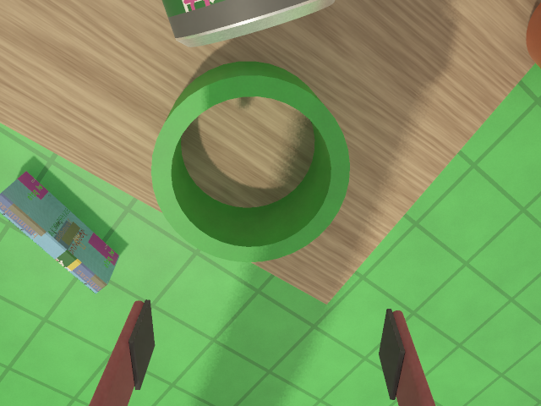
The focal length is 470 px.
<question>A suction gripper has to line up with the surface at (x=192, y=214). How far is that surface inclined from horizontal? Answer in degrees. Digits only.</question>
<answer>90</answer>
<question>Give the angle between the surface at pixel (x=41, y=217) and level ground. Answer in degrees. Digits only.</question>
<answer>90</answer>
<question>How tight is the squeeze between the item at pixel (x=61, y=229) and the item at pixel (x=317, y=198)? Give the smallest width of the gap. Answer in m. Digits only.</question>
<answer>0.06</answer>
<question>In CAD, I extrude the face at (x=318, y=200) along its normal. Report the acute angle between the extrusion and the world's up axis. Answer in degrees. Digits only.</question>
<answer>90</answer>
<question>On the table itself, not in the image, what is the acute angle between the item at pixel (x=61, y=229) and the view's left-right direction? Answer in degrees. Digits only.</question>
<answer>52</answer>
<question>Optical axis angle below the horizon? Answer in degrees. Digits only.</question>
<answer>66</answer>
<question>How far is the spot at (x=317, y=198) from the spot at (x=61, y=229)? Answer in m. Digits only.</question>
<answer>0.14</answer>
